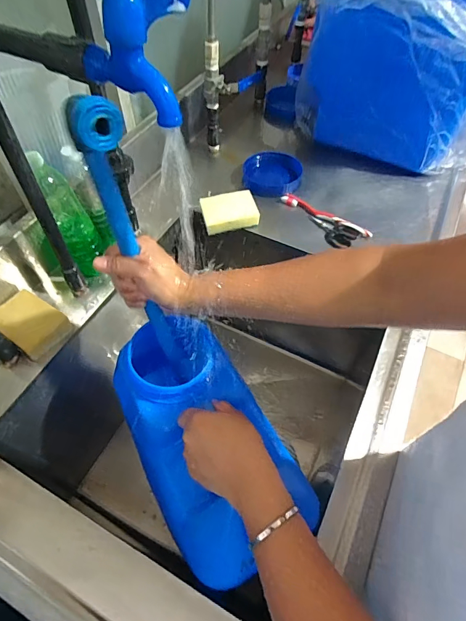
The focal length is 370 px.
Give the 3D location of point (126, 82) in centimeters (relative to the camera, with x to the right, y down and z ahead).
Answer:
(-8.2, -17.5, 28.9)

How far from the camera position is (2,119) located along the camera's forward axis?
1.281 feet

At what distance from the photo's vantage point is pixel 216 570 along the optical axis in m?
0.382

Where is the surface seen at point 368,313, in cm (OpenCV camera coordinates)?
(13.8, 0.3, 37.4)

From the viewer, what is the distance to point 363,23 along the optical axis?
2.115 ft

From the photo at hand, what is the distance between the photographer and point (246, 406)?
0.491 meters

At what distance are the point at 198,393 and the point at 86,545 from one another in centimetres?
20.6

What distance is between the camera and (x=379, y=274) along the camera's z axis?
0.352m

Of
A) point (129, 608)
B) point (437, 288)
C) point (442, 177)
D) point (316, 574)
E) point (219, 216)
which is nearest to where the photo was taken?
point (316, 574)

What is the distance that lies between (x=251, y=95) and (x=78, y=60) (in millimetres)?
741

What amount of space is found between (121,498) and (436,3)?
1.015 m

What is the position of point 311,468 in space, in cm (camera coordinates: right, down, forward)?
(16.8, 33.8, 77.4)

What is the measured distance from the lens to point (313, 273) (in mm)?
384

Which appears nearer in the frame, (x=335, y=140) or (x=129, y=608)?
(x=129, y=608)

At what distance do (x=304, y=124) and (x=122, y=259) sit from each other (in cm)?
65.2

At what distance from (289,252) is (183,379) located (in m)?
0.310

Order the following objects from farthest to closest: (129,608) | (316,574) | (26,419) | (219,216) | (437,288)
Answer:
(219,216) > (26,419) > (129,608) > (437,288) > (316,574)

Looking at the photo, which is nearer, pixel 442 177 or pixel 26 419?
pixel 26 419

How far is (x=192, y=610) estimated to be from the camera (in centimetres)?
36.9

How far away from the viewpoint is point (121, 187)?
0.604 meters

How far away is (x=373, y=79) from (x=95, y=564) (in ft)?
2.878

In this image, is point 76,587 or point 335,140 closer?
point 76,587

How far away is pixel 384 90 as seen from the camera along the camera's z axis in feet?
2.328
